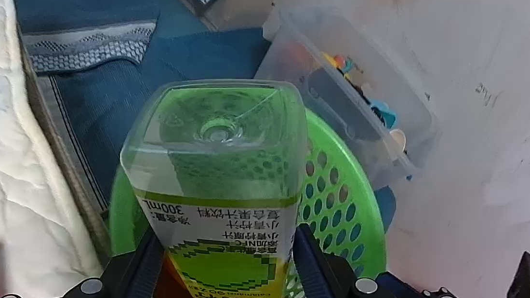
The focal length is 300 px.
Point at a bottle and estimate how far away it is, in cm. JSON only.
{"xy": [213, 156], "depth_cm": 7.7}
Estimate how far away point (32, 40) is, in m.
0.582
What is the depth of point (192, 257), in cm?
10.9
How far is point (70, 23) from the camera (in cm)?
65.3
